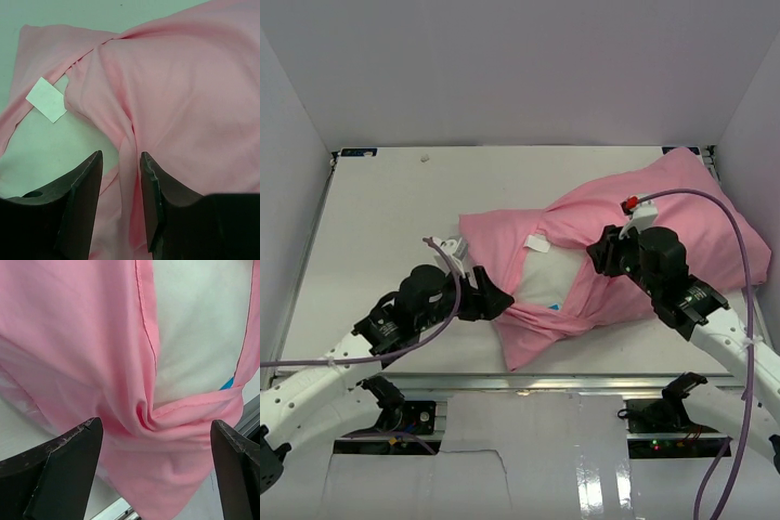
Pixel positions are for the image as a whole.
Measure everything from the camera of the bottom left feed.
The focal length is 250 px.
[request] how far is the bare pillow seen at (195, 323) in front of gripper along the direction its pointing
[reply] approximately 82 mm
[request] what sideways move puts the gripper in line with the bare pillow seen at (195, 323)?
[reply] right: 28 mm
